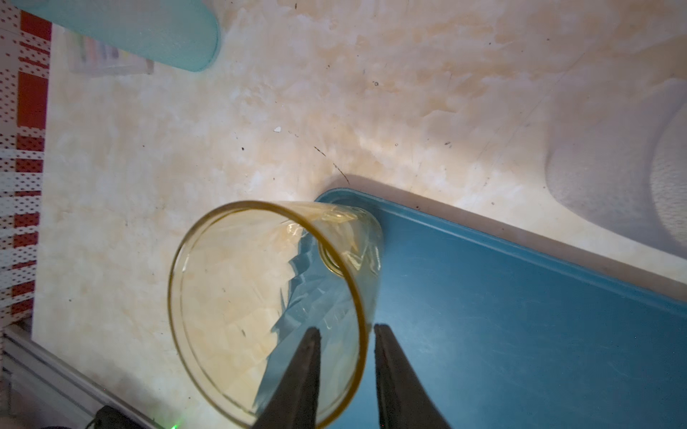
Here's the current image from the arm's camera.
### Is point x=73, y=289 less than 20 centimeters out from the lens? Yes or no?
No.

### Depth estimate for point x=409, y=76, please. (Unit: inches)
7.9

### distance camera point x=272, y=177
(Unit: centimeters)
23.9

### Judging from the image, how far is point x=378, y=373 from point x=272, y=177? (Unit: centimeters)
19.4

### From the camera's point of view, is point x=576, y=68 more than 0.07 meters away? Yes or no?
Yes.

